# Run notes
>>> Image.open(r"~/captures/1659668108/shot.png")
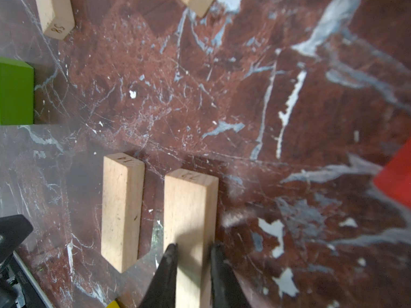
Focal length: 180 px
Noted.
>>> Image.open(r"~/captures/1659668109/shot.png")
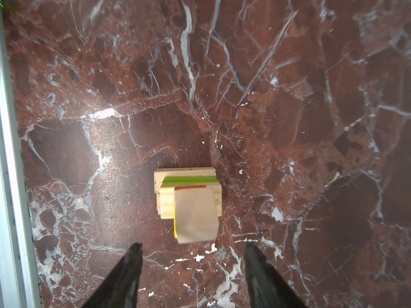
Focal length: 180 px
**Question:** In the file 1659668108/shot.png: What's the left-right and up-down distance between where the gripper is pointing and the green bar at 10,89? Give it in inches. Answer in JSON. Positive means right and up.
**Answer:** {"right_in": -7.2, "up_in": 2.1}

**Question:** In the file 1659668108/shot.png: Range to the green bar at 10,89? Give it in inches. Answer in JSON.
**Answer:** {"estimate_in": 7.3}

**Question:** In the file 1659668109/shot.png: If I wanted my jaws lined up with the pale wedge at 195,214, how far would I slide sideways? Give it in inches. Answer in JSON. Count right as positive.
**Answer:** {"right_in": 0.2}

